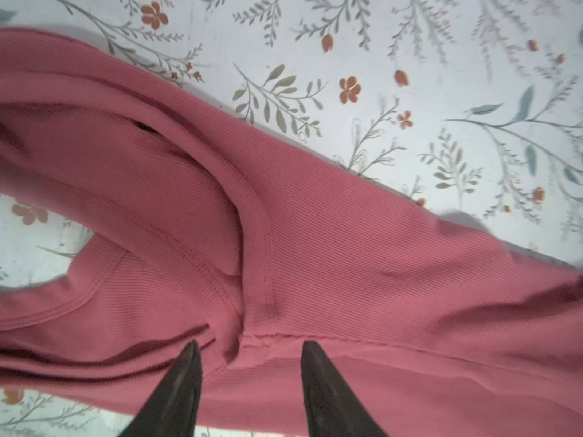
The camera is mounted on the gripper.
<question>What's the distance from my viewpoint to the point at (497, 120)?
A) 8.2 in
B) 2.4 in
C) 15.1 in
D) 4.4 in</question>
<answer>A)</answer>
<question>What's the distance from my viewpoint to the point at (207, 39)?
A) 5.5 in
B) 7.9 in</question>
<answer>A)</answer>
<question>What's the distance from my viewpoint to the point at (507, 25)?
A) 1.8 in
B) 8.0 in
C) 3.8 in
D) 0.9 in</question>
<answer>B)</answer>
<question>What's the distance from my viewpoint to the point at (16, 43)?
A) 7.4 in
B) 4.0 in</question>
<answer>B)</answer>
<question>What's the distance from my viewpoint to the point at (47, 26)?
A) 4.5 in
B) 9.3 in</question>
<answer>A)</answer>
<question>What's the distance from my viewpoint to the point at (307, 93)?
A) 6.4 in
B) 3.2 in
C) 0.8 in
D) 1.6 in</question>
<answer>A)</answer>
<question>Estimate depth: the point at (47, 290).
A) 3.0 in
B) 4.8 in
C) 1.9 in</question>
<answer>B)</answer>
